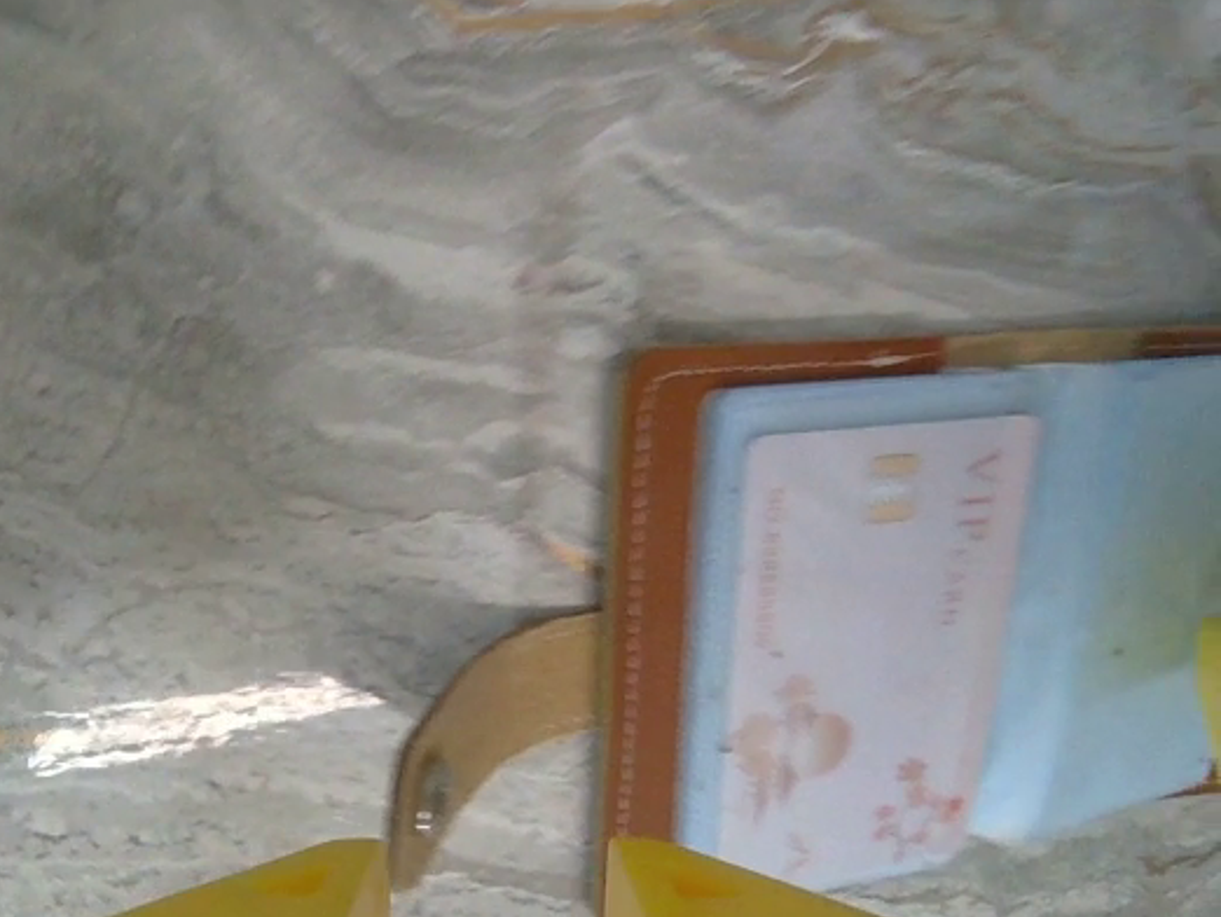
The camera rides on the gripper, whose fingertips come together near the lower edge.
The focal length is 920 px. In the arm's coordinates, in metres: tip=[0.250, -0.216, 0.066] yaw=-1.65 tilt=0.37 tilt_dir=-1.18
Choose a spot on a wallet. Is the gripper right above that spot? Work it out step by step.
Wallet: pixel (1037, 707)
Going straight down, the gripper lands at: (384, 684)
Error right in the image ≈ 0.122 m
Error up in the image ≈ -0.018 m
Image right, in the arm's axes = (cos(yaw), sin(yaw)) = (cos(-1.65), sin(-1.65)) = (-0.079, -0.997)
Image up, in the arm's axes = (-sin(yaw), cos(yaw)) = (0.997, -0.079)
Move = error right × image right + error up × image up = 0.122 × (-0.079, -0.997) + (-0.018) × (0.997, -0.079) = (-0.028, -0.120) m
Goal = tip + move = (0.250, -0.216) + (-0.028, -0.120) = (0.222, -0.336) m
Distance to move = √((-0.028)² + (-0.120)²) = 0.123 m
Lined up (within 0.02 m)? 0.123 ≥ 0.02, so no
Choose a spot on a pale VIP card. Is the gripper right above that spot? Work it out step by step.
Pale VIP card: pixel (880, 532)
Going straight down, the gripper lands at: (384, 684)
Error right in the image ≈ 0.081 m
Error up in the image ≈ 0.019 m
Image right, in the arm's axes = (cos(yaw), sin(yaw)) = (cos(-1.65), sin(-1.65)) = (-0.079, -0.997)
Image up, in the arm's axes = (-sin(yaw), cos(yaw)) = (0.997, -0.079)
Move = error right × image right + error up × image up = 0.081 × (-0.079, -0.997) + 0.019 × (0.997, -0.079) = (0.013, -0.082) m
Goal = tip + move = (0.250, -0.216) + (0.013, -0.082) = (0.263, -0.298) m
Distance to move = √(0.013² + (-0.082)²) = 0.083 m
Lined up (within 0.02 m)? 0.083 ≥ 0.02, so no
